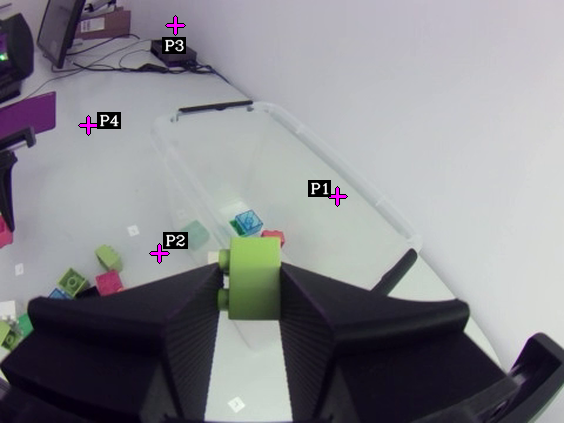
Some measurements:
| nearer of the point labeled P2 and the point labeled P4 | point labeled P2 |
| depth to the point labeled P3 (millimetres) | 977 |
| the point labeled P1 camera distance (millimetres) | 327 |
